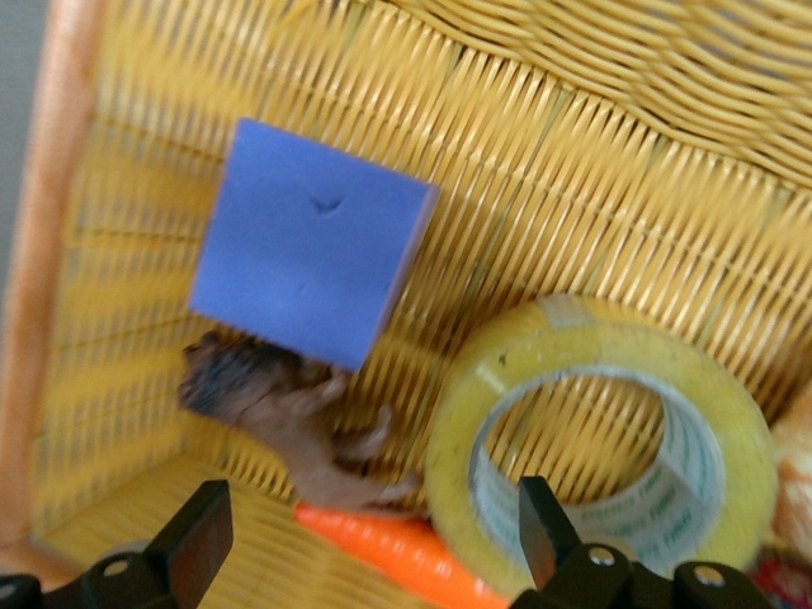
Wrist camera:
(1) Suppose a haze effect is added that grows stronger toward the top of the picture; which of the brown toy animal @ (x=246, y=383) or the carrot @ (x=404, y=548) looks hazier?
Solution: the brown toy animal
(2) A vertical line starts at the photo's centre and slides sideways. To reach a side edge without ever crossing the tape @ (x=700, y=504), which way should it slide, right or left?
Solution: left
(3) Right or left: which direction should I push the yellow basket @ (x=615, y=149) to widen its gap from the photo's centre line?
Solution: right
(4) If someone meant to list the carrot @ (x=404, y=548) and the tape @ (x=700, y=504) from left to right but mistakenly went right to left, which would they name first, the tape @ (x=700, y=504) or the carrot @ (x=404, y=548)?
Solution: the tape
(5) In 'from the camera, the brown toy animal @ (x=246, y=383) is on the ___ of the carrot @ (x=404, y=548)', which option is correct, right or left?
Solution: left
